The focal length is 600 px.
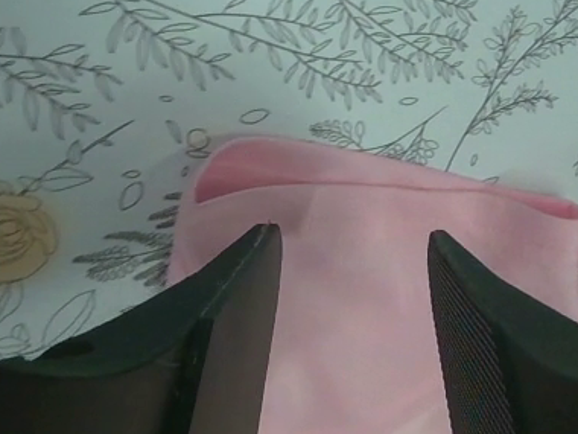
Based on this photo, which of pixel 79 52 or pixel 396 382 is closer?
pixel 79 52

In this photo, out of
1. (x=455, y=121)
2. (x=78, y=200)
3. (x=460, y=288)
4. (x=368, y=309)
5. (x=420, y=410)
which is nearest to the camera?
(x=460, y=288)

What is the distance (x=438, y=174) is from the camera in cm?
19.1

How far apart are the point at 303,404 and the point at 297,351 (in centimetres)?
2.4

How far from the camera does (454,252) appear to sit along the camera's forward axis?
0.12 m

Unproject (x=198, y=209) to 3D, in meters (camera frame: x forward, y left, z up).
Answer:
(0.167, 0.024, 0.002)

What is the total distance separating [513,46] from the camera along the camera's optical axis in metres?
0.18

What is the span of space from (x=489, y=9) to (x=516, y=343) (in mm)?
128

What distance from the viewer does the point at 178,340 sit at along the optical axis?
0.08m

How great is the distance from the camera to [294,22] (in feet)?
0.52

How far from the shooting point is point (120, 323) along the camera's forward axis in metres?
0.09

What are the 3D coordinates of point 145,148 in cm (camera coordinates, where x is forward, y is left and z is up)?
(16.2, 3.8, 1.8)

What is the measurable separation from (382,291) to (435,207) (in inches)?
1.36

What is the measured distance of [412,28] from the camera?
0.549ft

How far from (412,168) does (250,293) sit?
92 mm

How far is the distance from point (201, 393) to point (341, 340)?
0.436 ft

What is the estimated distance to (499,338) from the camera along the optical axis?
79 millimetres

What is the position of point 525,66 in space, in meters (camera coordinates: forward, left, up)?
(0.183, -0.076, 0.049)

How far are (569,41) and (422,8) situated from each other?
0.06m

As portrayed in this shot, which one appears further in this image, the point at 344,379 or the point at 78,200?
the point at 344,379

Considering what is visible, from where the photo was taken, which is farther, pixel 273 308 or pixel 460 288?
pixel 273 308

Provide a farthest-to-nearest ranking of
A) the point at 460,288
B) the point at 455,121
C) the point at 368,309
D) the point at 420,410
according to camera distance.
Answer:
the point at 420,410, the point at 368,309, the point at 455,121, the point at 460,288

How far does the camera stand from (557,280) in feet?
0.70
